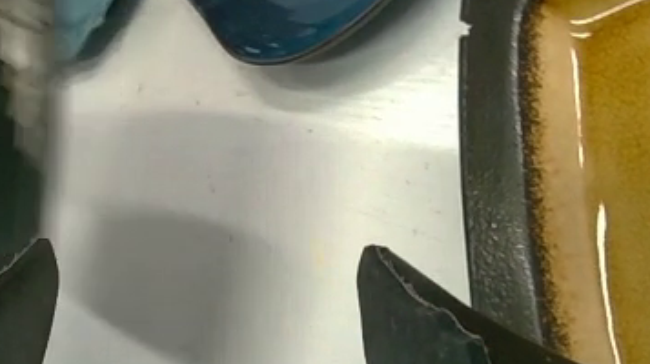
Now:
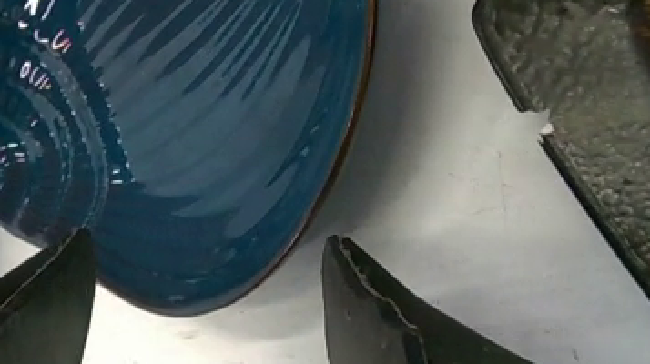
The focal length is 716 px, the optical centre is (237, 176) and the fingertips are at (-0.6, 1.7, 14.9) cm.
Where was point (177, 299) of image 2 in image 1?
[250, 53]
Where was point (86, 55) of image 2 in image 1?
out of view
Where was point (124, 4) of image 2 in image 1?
out of view
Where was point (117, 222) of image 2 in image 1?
[238, 6]
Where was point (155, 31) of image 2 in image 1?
out of view
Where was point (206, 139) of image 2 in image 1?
out of view
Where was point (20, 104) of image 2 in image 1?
out of view
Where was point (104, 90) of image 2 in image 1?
out of view
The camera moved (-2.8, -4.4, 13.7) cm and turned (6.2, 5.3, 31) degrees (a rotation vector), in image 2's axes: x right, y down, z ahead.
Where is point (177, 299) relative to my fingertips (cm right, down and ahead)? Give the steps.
Match in image 1: (250, 53)
Lens distortion: small
Without the rotation = (250, 53) rotated by (-6.2, -5.3, -31) degrees = (142, 156)
Parallax in y = 156 - 299 = -143 px
Pixels from centre = 156 - 176 = -20 px
Depth = (focal length · move down - pixels from centre · move ahead) / parallax = (716 · (-4.4) - (-20) · 13.7) / (-143) = (-3150.4 - (-274)) / (-143) = -2876.4 / (-143) = 20.1 cm
Right of the camera = (x - centre x) · depth / focal length = (177 - 237) · 20.1 / 716 = -1.7 cm
Down from the camera = (y - centre y) · depth / focal length = (299 - 176) · 20.1 / 716 = 3.5 cm
From the fingertips = (right, down, depth) - fingertips = (-1.7, 3.5, 20.1) - (-0.6, 1.7, 14.9) = (-1.1, 1.8, 5.2) cm
Would the fingertips close on that exact spot? no
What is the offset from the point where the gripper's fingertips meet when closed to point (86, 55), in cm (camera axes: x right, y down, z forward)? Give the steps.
Match in image 1: out of view, so can't triangulate
Depth by eye ≈ 24.4 cm
Right of the camera = (x - centre x) · depth / focal length = (86 - 237) · 24.4 / 716 = -5.1 cm
Down from the camera = (y - centre y) · depth / focal length = (55 - 176) · 24.4 / 716 = -4.1 cm
From the fingertips = (right, down, depth) - fingertips = (-5.1, -4.1, 24.4) - (-0.6, 1.7, 14.9) = (-4.5, -5.8, 9.5) cm
Would the fingertips close on that exact spot? no
